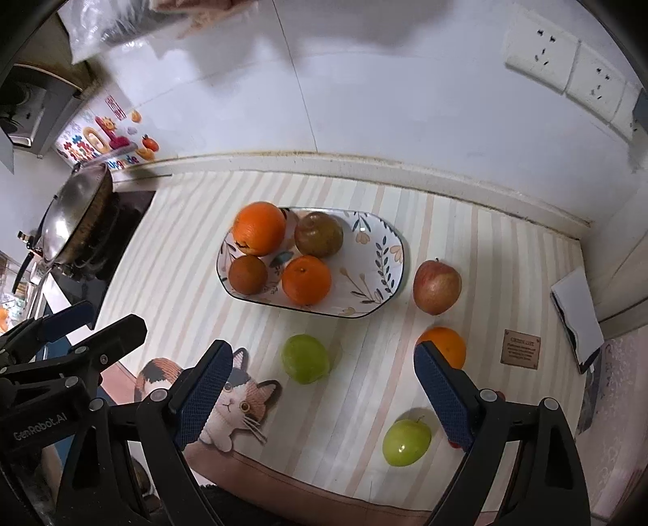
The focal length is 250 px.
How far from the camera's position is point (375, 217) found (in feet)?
1.133

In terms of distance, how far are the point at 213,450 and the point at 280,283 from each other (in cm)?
27.7

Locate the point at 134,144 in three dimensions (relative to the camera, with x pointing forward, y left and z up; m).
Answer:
(0.464, 0.506, 0.353)

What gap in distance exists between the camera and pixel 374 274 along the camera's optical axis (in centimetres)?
33.4

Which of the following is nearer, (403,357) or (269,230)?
(403,357)

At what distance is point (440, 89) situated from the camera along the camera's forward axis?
218 mm

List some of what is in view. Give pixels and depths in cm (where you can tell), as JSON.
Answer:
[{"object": "green fruit", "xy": [305, 358], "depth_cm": 26.9}, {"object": "patterned oval dish", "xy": [384, 259], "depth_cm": 33.5}, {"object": "small brown label", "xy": [520, 350], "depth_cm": 25.8}, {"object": "red apple", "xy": [437, 287], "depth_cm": 26.0}, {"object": "green apple", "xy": [406, 442], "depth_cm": 21.4}, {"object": "white box", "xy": [577, 319]}]

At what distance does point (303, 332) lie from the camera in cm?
32.8

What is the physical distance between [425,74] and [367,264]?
26.8 centimetres

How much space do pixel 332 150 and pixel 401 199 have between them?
0.468 ft

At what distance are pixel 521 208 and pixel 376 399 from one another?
0.385m

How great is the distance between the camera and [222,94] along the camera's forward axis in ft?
1.014

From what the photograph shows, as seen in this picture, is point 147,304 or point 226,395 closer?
point 226,395

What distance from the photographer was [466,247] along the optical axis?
1.091 feet

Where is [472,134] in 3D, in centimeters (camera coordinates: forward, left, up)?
(25.8, -20.6, 19.3)

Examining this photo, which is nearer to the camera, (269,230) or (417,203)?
(269,230)

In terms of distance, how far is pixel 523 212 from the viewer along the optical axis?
0.322 meters

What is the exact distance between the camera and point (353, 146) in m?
0.364
